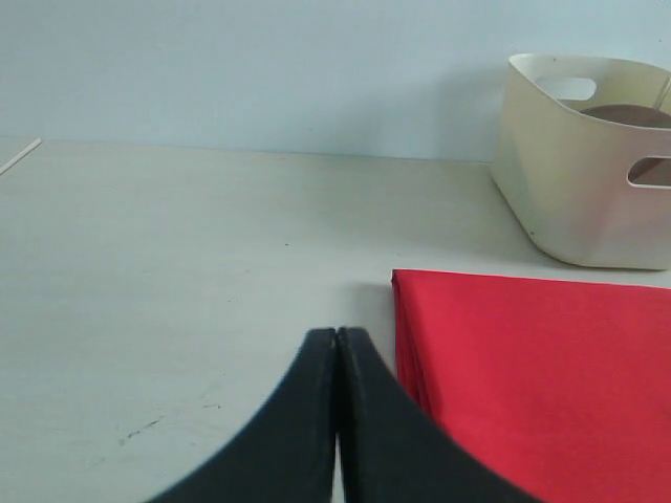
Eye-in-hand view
[request] Must the jaws be moved left so they line up with the cloth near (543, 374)? Reply YES or NO.
[reply] NO.
[request] Measured only along the gripper's pointing direction, how far away from the fingertips is the cloth in centimeters? Digits only.
[reply] 18.3
